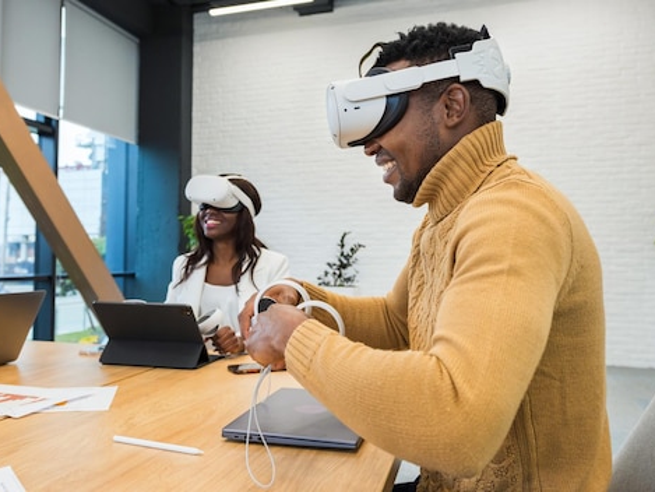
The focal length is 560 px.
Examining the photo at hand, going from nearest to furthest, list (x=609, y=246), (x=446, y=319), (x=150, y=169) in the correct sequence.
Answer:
1. (x=446, y=319)
2. (x=609, y=246)
3. (x=150, y=169)

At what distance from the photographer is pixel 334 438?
97cm

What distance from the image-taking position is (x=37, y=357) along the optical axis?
178 centimetres

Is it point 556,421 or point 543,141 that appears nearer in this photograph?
point 556,421

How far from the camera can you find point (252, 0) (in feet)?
18.5

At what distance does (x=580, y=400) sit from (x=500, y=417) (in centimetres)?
27

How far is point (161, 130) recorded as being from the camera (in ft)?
20.1

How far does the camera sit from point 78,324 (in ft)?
18.3

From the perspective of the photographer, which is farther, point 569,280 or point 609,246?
point 609,246

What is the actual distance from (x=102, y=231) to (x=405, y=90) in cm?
574

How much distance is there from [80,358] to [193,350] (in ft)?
1.36

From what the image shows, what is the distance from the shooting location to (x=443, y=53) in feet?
3.33

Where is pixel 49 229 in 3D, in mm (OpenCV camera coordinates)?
(-1780, -103, 3515)

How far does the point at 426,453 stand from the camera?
665 mm

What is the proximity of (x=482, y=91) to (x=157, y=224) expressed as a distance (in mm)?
5463

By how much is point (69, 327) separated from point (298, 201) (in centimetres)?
264

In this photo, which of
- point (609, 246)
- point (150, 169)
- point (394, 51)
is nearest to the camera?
point (394, 51)

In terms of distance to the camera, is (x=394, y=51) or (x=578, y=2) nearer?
(x=394, y=51)

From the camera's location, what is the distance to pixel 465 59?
38.8 inches

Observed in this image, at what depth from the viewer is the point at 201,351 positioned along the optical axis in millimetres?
1631

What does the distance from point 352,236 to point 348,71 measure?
174 cm

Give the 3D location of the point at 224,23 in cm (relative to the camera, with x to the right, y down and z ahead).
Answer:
(-117, -252, 628)

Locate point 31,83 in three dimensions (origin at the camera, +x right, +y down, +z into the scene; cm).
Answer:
(-254, -140, 471)
